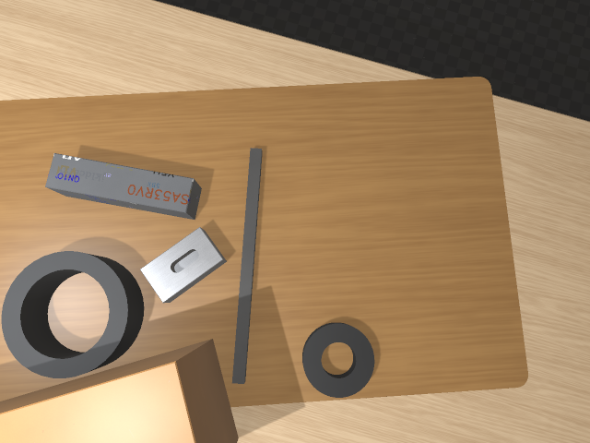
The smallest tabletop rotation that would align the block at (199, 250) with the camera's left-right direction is 36°.
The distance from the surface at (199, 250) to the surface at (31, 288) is 14.7 centimetres.
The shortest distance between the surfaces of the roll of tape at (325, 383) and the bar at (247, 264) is 5.2 centimetres.
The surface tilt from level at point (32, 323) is 90°.
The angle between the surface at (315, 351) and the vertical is 90°.
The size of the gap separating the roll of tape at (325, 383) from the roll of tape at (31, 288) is 15.6 centimetres.
